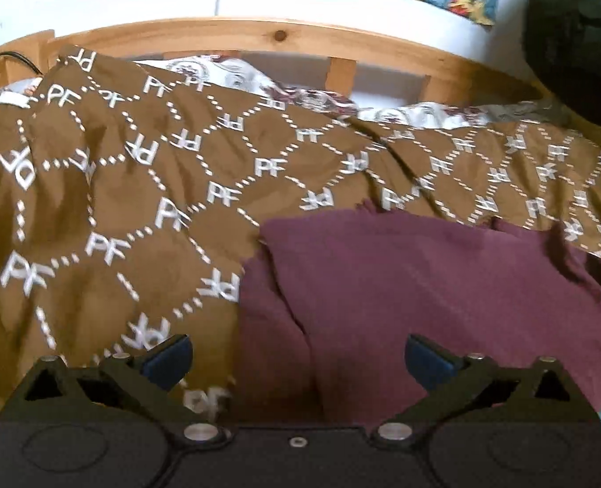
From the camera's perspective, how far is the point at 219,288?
0.258 m

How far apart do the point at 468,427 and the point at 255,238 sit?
266 millimetres

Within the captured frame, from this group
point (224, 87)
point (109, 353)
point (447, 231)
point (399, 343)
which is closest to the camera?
point (109, 353)

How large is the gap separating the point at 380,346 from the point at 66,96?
0.332 m

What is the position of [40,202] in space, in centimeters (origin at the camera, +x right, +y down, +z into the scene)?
(-17.0, -2.9, 16.6)

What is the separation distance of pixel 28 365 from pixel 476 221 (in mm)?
439

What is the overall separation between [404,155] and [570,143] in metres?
0.313

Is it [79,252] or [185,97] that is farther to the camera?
[185,97]

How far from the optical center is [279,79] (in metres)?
0.480

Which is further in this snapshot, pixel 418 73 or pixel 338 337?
pixel 418 73

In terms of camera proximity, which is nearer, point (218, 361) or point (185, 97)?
point (218, 361)

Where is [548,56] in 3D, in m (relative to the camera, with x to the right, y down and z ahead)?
(0.344, -0.266, 0.306)

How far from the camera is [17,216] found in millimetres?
150

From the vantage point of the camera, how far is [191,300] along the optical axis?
0.240 metres

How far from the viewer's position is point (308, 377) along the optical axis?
8.37 inches

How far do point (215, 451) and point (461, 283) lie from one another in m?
0.296

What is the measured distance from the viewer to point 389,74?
50.4cm

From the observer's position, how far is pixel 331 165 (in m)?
0.372

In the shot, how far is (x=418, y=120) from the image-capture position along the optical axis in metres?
0.490

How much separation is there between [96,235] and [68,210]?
0.106 ft

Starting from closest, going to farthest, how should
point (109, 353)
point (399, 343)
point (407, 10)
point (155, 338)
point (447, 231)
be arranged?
point (109, 353), point (155, 338), point (399, 343), point (447, 231), point (407, 10)

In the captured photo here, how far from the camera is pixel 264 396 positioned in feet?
0.651

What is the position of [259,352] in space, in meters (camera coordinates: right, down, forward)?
(-0.029, 0.075, 0.221)
